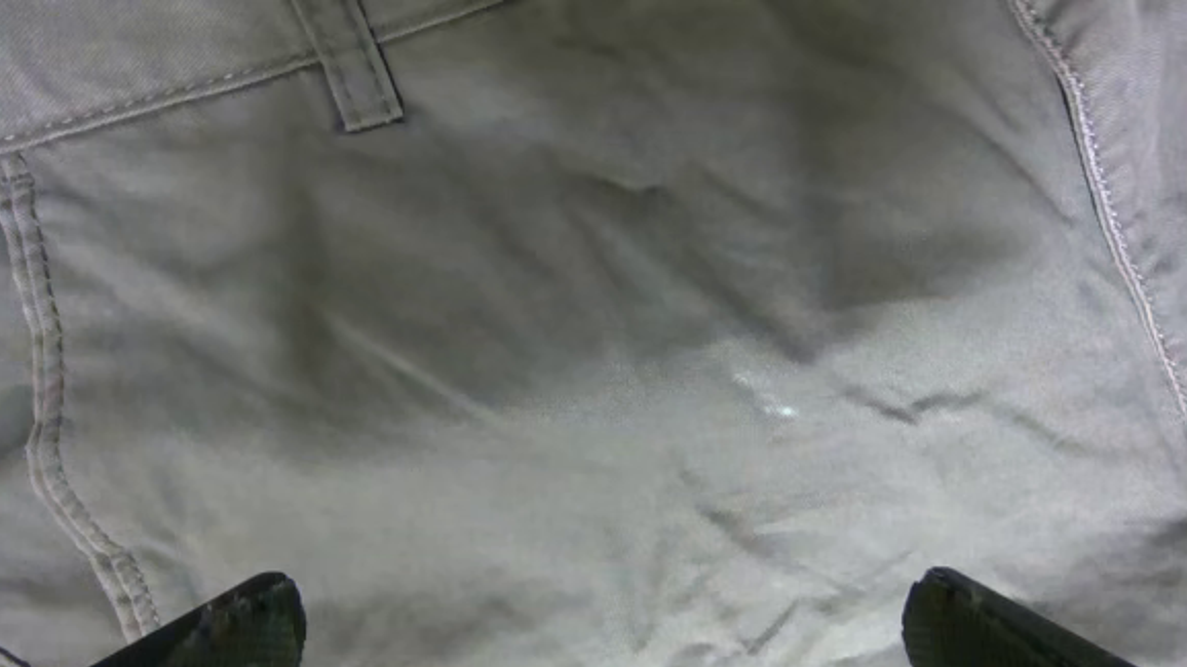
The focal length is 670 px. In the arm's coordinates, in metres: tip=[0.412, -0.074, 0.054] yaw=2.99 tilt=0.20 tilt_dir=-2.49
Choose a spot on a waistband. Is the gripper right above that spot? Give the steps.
Waistband: pixel (60, 68)
Going straight down, the gripper lands at: (567, 432)
Error right in the picture: about -0.091 m
Error up in the picture: about 0.076 m
Picture right, in the arm's axes = (cos(yaw), sin(yaw)) = (cos(2.99), sin(2.99)) = (-0.989, 0.151)
Picture up, in the arm's axes = (-sin(yaw), cos(yaw)) = (-0.151, -0.989)
Move = error right * picture right + error up * picture up = -0.091 * (-0.989, 0.151) + 0.076 * (-0.151, -0.989) = (0.079, -0.089) m
New position = tip + move = (0.412, -0.074) + (0.079, -0.089) = (0.491, -0.163) m
Length of the move = sqrt(0.079^2 + (-0.089)^2) = 0.119 m
Lined up (within 0.02 m)? 0.119 >= 0.02, so no
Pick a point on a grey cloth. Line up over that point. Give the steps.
Grey cloth: pixel (732, 317)
Going straight down, the gripper lands at: (567, 432)
Error right in the picture: about 0.037 m
Error up in the picture: about 0.027 m
Picture right, in the arm's axes = (cos(yaw), sin(yaw)) = (cos(2.99), sin(2.99)) = (-0.989, 0.151)
Picture up, in the arm's axes = (-sin(yaw), cos(yaw)) = (-0.151, -0.989)
Move = error right * picture right + error up * picture up = 0.037 * (-0.989, 0.151) + 0.027 * (-0.151, -0.989) = (-0.041, -0.021) m
New position = tip + move = (0.412, -0.074) + (-0.041, -0.021) = (0.371, -0.095) m
Length of the move = sqrt((-0.041)^2 + (-0.021)^2) = 0.046 m
Already lined up (within 0.02 m)? 0.046 >= 0.02, so no
